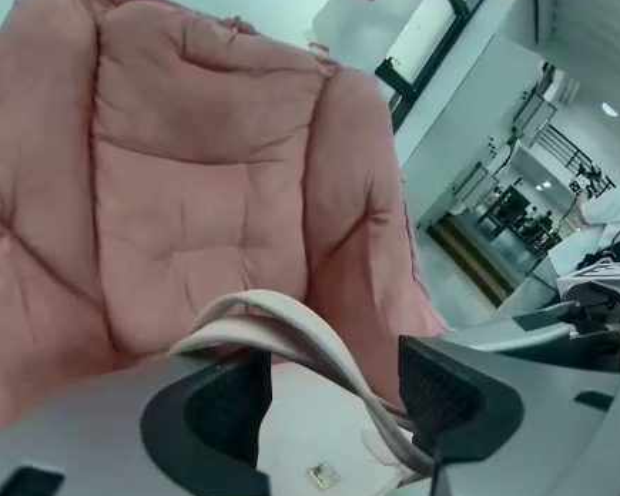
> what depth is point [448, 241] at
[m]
2.174 meters.
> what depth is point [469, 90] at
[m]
1.142 meters.
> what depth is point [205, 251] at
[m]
0.353 meters.
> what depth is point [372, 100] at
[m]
0.370 meters.
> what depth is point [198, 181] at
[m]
0.318 meters.
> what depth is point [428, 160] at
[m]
1.541 meters.
